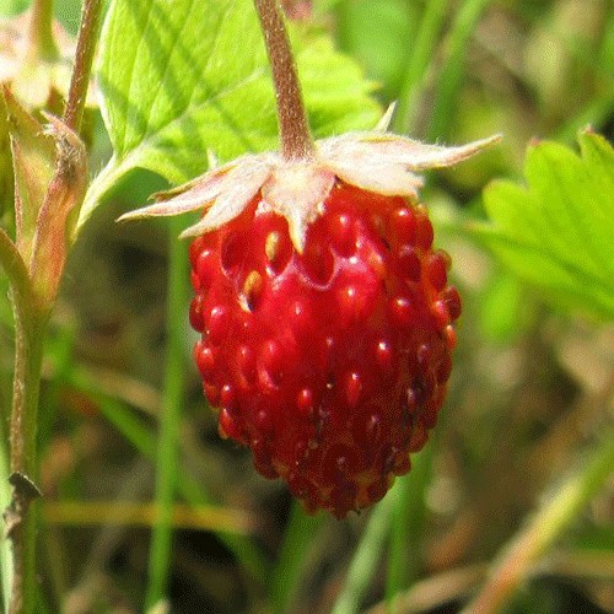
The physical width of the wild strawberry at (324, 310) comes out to 1.1 cm.
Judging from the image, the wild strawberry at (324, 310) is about 1.6 cm long.
